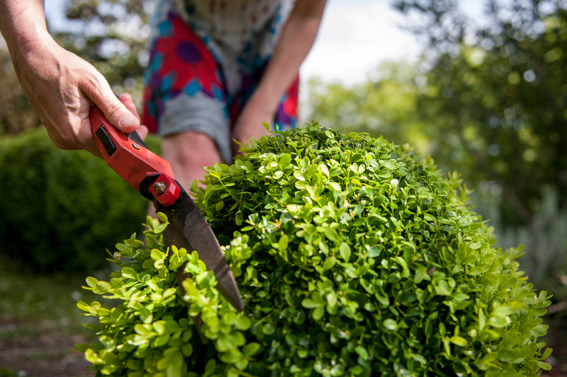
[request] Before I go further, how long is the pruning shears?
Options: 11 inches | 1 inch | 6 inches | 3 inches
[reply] 11 inches
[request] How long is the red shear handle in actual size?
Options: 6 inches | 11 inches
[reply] 6 inches
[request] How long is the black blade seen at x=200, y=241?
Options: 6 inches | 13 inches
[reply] 6 inches
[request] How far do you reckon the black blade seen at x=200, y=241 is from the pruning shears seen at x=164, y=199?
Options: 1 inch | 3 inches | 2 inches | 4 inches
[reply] 3 inches
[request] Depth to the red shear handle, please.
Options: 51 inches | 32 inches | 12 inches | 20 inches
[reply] 20 inches
